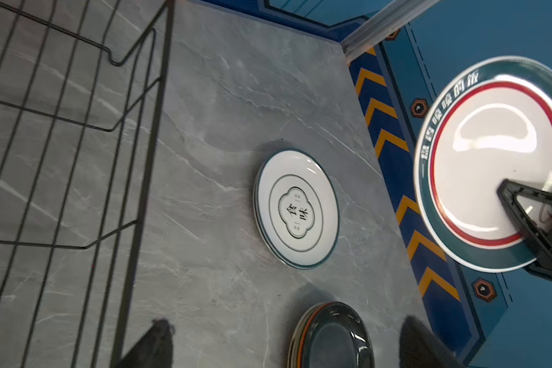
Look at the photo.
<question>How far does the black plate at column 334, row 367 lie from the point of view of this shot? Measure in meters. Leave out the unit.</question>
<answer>0.446</answer>
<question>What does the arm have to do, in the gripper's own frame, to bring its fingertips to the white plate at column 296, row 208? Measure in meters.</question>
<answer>right by 0.019, down by 0.215, forward by 0.363</answer>
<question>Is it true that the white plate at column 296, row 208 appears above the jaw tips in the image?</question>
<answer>Yes</answer>
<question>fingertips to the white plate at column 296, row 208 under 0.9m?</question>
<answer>Yes</answer>
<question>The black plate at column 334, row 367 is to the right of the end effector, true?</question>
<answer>Yes</answer>
